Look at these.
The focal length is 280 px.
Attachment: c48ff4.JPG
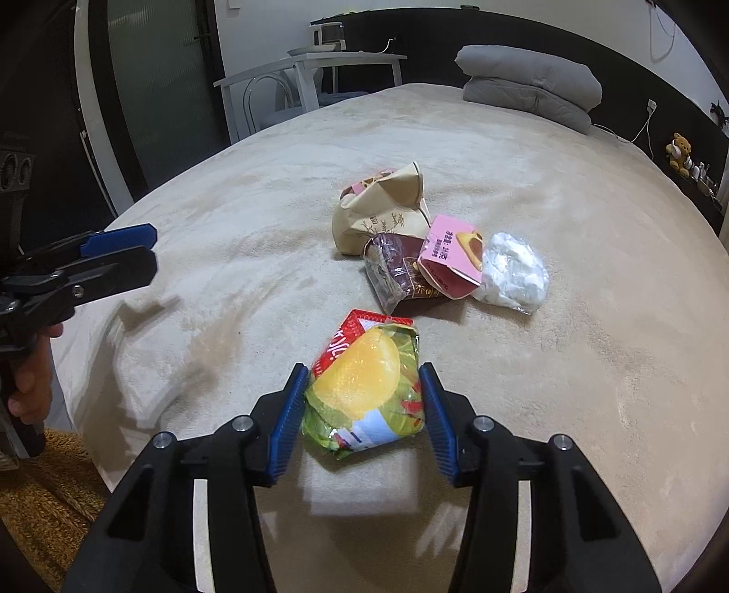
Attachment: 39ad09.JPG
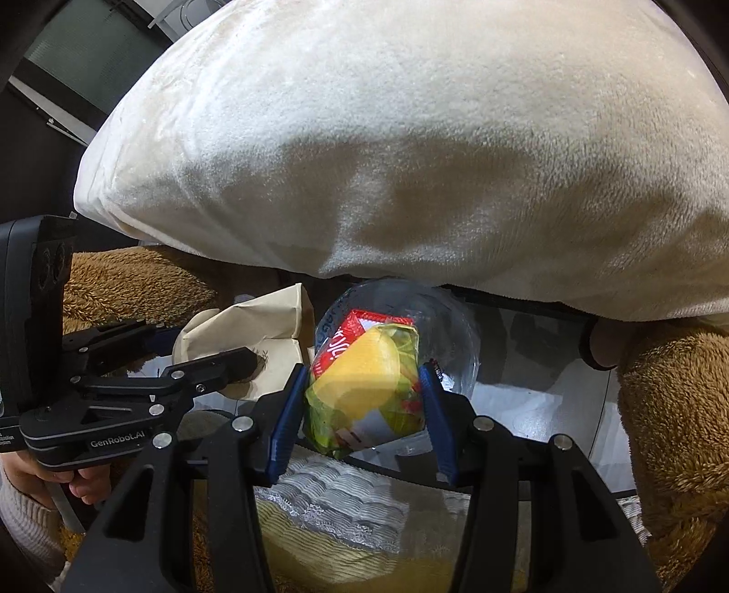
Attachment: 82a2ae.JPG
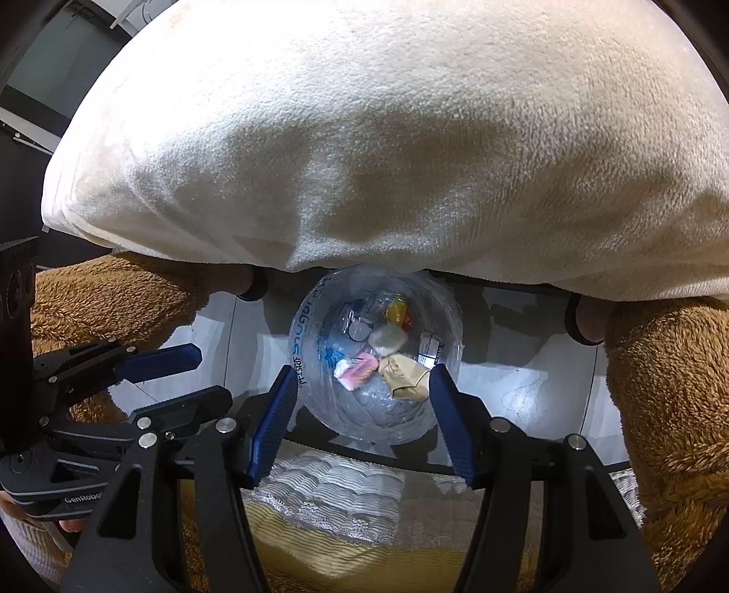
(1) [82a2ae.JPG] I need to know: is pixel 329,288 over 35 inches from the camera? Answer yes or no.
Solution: No
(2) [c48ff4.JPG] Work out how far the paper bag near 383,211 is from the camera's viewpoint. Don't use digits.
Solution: Eight inches
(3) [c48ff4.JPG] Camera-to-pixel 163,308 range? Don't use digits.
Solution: Eight inches
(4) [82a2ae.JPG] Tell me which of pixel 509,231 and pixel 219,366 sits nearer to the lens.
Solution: Pixel 509,231
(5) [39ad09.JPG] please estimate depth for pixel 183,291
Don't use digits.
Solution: Twelve inches
